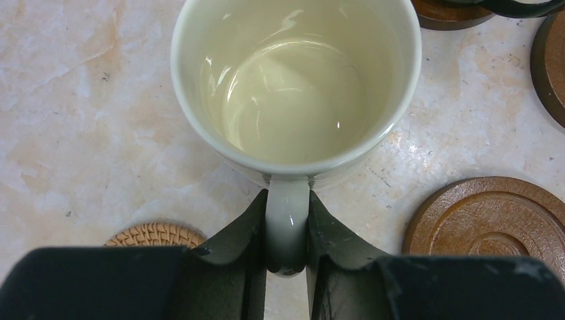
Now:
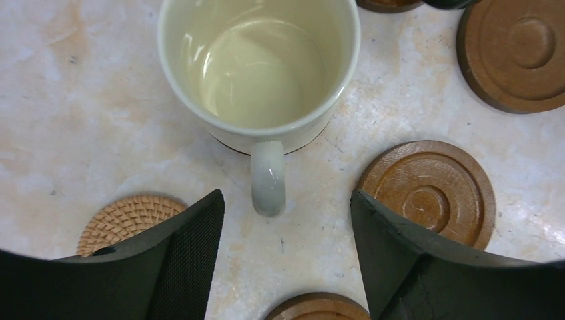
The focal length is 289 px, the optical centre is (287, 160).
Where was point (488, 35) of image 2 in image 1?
out of view
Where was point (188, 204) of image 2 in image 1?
[207, 236]
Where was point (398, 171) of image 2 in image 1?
[461, 212]
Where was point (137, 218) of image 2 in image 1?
hidden
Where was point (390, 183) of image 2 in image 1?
[450, 226]
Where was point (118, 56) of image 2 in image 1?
[149, 73]
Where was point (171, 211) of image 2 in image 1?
[188, 243]
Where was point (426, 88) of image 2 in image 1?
[493, 114]
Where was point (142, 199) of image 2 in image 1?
[158, 227]
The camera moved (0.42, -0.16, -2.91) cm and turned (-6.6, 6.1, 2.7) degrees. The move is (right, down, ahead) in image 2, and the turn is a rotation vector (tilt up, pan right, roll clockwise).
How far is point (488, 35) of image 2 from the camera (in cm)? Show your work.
In image 1: out of view, so can't triangulate
Depth ≈ 21.9 cm
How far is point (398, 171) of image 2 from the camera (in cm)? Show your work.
In image 1: (461, 212)
Lens distortion: small
Corrected for the turn = (461, 212) rotated by (6.6, -6.1, -2.7) degrees = (421, 169)
Parallax in x = 421 - 398 = 23 px
Pixels from centre = 421 - 287 = 134 px
Depth = (focal length · move right - pixels from centre · move ahead) / parallax = (289 · 0.42 - 134 · (-2.91)) / 23 = (121.38 - (-389.94)) / 23 = 511.32 / 23 = 22.2 cm
